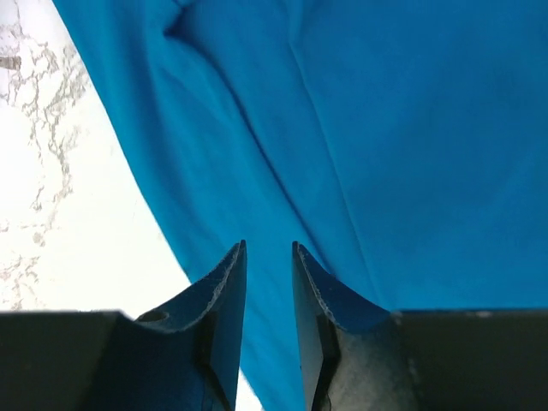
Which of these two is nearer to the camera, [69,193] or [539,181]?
[539,181]

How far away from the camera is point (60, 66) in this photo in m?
0.213

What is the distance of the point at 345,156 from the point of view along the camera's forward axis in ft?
0.605

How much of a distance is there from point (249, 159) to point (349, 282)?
0.324 ft

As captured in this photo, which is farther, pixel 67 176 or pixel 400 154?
pixel 67 176

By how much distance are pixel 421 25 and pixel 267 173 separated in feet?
0.352

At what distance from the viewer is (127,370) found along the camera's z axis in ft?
0.123

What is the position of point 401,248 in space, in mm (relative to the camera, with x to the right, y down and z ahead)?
(75, 25, 194)

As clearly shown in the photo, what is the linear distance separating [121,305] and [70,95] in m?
0.164

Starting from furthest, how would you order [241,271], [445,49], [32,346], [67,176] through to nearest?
[67,176] → [445,49] → [241,271] → [32,346]

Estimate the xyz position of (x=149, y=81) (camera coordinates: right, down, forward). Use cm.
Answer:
(-7.3, -7.4, 19.6)

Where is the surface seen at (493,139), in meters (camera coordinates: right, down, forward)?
(0.110, -0.033, 0.164)

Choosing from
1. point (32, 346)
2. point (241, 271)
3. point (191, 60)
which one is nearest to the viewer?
point (32, 346)

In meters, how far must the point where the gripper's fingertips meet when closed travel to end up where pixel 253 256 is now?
0.074

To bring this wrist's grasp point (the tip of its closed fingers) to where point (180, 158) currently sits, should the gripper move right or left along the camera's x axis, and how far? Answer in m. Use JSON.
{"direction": "left", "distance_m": 0.056}

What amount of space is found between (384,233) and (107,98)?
188mm

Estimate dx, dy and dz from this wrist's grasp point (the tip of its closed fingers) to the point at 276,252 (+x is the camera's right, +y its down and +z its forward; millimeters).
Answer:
(4, 9, 67)

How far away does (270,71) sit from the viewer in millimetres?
178

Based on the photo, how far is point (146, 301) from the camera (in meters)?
0.264

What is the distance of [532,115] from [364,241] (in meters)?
0.102

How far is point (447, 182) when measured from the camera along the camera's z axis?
0.579ft

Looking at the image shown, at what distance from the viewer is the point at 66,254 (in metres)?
0.270

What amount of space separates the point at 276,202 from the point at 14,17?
20.3cm

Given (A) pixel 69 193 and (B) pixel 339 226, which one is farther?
(A) pixel 69 193

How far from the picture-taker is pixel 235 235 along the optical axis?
8.63 inches

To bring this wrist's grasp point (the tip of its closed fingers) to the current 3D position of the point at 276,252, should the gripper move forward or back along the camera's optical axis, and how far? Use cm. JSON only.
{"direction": "forward", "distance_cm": 6.6}

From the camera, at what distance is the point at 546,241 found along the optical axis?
0.572 feet
